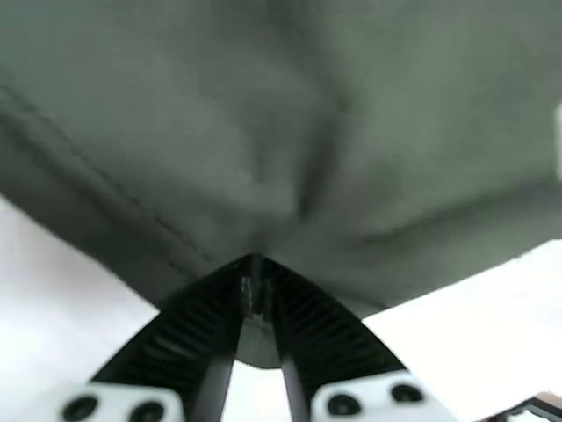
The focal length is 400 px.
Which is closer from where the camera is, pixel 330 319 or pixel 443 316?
pixel 330 319

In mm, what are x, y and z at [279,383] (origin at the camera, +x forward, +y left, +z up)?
(159, 0, -69)

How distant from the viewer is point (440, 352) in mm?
160

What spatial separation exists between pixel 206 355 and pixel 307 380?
0.075 ft

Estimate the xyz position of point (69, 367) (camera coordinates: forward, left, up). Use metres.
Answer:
(0.142, 0.075, -0.056)

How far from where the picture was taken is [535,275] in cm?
14.3

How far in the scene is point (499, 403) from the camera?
7.25 inches

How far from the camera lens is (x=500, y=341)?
160 mm

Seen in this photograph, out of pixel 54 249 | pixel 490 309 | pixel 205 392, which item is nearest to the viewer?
pixel 205 392

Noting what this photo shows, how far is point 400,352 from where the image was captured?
0.157m

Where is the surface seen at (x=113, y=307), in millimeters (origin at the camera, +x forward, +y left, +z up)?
(130, 54, -31)

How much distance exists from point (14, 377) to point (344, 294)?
12.2 cm

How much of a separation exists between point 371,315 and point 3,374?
13.3 cm

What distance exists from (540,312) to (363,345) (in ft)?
0.341

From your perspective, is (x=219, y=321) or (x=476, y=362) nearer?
(x=219, y=321)

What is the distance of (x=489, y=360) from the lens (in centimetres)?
16.6

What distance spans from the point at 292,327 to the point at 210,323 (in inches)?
0.80

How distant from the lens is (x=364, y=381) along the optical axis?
0.077 metres

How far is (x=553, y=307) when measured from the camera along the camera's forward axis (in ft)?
0.502

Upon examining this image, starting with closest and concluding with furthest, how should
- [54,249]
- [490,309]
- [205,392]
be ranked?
[205,392], [54,249], [490,309]

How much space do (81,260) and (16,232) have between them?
1.9 cm

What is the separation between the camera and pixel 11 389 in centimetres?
14.5

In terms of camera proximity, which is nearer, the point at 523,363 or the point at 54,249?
the point at 54,249
